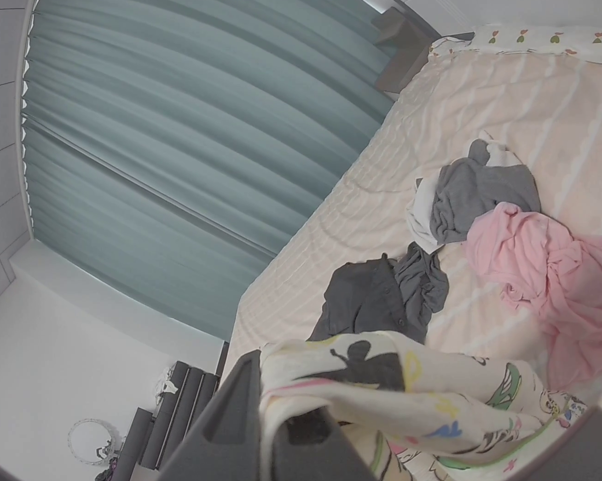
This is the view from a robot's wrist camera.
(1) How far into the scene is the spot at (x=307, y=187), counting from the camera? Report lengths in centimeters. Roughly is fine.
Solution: 153
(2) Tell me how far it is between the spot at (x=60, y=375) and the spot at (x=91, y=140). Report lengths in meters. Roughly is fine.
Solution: 2.47
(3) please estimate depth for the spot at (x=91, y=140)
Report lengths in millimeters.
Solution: 1234
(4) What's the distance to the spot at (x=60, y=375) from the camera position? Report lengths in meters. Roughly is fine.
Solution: 1.51
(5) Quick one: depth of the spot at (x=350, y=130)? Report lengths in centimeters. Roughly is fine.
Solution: 132
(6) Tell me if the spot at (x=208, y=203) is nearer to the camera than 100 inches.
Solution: yes
